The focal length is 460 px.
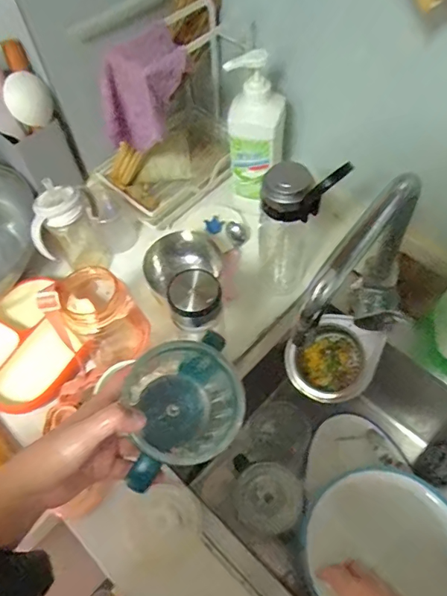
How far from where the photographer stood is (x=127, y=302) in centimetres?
53.7

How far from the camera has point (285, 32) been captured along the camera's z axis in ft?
2.265

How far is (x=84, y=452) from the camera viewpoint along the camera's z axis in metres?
0.336

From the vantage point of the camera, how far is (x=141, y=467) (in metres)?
0.359

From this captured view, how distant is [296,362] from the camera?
75.7cm

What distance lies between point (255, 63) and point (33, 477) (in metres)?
0.560

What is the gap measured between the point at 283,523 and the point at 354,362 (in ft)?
0.889

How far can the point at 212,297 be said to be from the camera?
0.502m

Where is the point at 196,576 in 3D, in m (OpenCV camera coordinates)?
(-0.046, 0.470, 0.769)

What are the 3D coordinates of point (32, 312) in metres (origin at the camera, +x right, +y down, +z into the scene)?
(-0.317, 0.024, 0.755)

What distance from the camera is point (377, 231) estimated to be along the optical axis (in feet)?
1.327

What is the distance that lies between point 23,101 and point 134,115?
19.3cm

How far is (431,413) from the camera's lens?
34.15 inches

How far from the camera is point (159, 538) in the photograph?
0.558m

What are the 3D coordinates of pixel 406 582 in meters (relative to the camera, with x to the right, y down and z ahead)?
(0.266, 0.414, 0.662)

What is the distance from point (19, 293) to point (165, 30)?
0.461 metres

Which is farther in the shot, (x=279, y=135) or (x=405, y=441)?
(x=405, y=441)

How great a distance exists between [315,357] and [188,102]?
0.559 metres

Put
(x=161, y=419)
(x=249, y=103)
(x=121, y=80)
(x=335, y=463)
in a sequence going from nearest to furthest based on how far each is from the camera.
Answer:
(x=161, y=419)
(x=121, y=80)
(x=249, y=103)
(x=335, y=463)

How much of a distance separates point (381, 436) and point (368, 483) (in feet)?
0.350

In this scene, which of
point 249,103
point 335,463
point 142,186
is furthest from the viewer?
point 142,186

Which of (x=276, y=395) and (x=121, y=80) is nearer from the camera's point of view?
(x=121, y=80)

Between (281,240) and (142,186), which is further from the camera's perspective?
(142,186)
